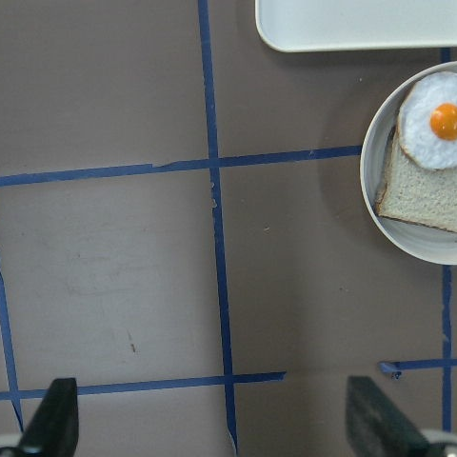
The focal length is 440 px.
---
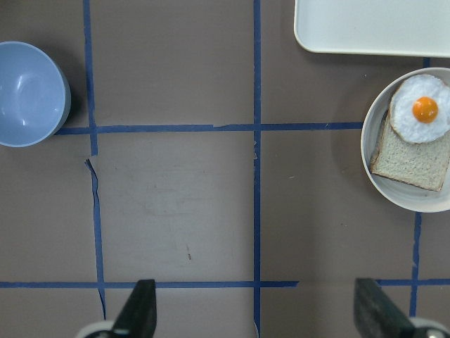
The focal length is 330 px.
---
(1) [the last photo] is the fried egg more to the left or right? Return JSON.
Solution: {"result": "right"}
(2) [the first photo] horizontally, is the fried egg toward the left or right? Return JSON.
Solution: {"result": "right"}
